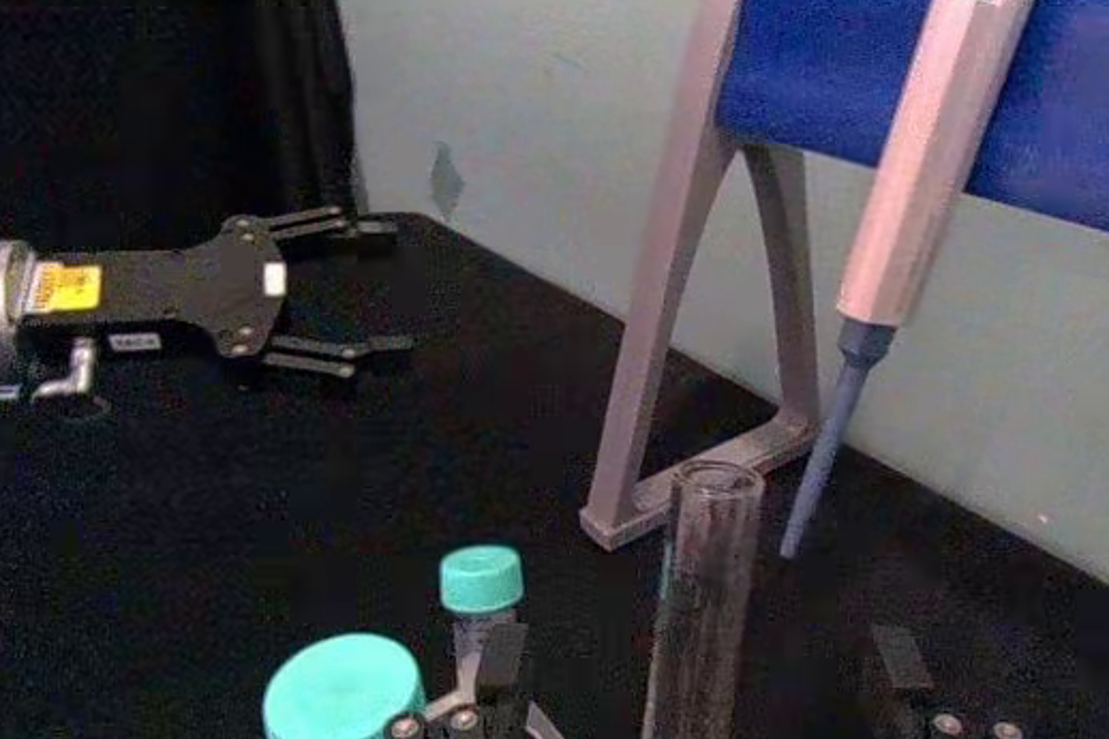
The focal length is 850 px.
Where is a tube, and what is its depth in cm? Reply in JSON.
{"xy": [699, 630], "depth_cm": 16.3}
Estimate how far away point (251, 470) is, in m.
0.47
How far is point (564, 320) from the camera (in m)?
0.66
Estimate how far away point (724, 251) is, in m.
0.55
